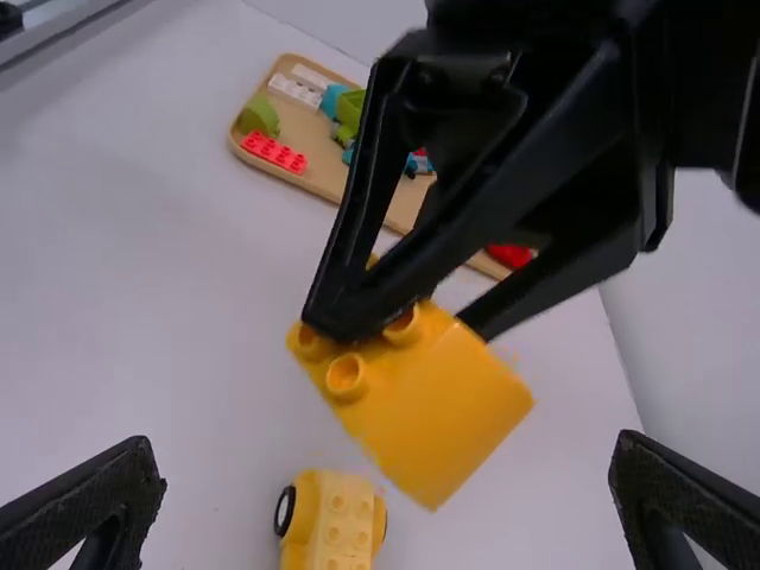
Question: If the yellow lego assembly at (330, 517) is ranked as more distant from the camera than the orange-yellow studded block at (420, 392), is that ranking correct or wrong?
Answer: correct

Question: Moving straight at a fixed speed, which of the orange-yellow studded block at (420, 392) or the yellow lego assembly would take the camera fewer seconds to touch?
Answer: the orange-yellow studded block

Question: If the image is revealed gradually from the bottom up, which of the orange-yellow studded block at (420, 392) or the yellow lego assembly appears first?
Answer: the yellow lego assembly

